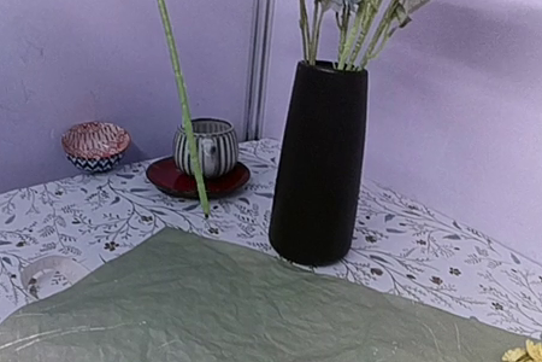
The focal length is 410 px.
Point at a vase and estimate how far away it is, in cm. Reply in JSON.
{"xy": [318, 163], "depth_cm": 39.8}
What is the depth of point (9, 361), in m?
0.272
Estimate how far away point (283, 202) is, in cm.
44.0
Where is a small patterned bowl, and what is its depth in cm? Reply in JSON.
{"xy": [96, 142], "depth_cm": 68.6}
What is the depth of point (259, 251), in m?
0.463
